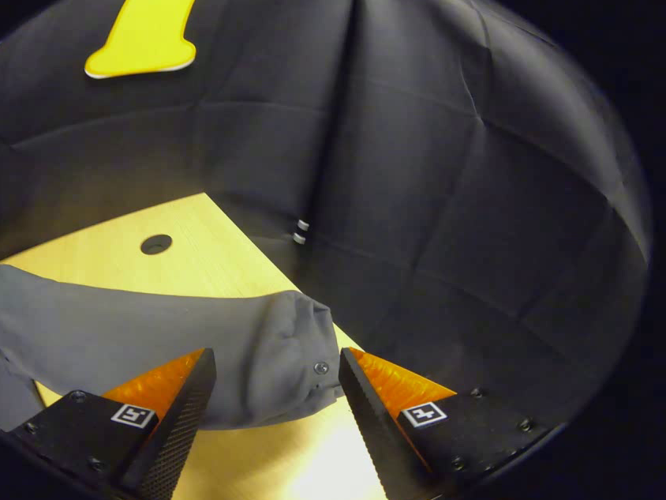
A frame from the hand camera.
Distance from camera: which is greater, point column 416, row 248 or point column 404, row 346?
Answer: Point column 404, row 346.
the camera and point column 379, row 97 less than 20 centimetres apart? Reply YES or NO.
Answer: NO.
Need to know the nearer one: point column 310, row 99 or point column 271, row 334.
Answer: Point column 271, row 334.
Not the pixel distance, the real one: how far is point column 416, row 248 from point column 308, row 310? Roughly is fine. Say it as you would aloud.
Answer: Thirty-two centimetres.
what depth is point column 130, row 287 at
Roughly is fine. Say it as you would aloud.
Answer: Twenty-two centimetres.
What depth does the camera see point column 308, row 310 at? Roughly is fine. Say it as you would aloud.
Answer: Twenty-four centimetres.
